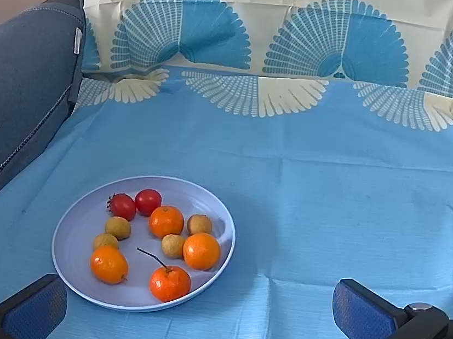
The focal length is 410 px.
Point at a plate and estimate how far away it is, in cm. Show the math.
Position in the image: (75, 233)
Edge pixels: (52, 244), (234, 244)
Apparent size = 234 - 52 = 182 px
Physical size ~ 19.6 cm
Distance = focal length * physical size / apparent size = 410 * 19.6 / 182 = 44.2 cm
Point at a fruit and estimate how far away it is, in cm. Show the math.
Position in the image: (200, 247)
Edge pixels: (201, 233), (201, 270)
Apparent size = 270 - 233 = 37 px
Physical size ~ 3.7 cm
Distance = focal length * physical size / apparent size = 410 * 3.7 / 37 = 41.0 cm
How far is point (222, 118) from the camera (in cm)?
64.9
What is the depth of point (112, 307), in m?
0.358
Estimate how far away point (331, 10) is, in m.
0.651
